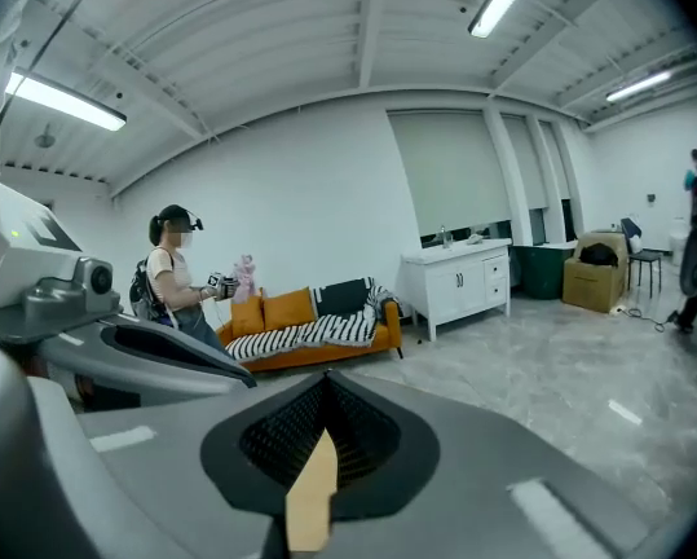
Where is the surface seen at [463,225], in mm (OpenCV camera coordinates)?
(1473, -675, 2306)

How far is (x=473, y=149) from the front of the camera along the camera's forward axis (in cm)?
215.9

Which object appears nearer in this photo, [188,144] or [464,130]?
[188,144]

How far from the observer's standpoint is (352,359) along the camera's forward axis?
179.6 cm

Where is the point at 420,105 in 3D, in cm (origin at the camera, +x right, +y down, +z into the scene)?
(95.0, -214.8, 192.2)

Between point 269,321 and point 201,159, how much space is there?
7.071ft

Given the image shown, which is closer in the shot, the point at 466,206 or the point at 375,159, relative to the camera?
the point at 375,159

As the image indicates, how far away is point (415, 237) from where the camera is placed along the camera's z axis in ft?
6.943

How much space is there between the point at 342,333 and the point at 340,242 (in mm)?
984

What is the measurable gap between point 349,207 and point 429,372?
1712mm

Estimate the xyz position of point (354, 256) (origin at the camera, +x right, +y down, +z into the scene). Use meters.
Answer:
(0.071, -0.244, 2.107)

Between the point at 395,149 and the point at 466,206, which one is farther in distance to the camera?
the point at 466,206

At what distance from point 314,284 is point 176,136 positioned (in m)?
2.507

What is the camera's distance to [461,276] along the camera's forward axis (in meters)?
1.713

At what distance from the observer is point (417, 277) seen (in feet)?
6.121

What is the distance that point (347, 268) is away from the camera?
2.120 metres

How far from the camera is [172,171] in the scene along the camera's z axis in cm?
177.7

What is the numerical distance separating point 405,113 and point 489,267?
6.863 feet

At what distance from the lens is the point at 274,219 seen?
1.990m

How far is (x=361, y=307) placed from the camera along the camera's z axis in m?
2.038

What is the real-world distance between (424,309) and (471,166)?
6.610 feet
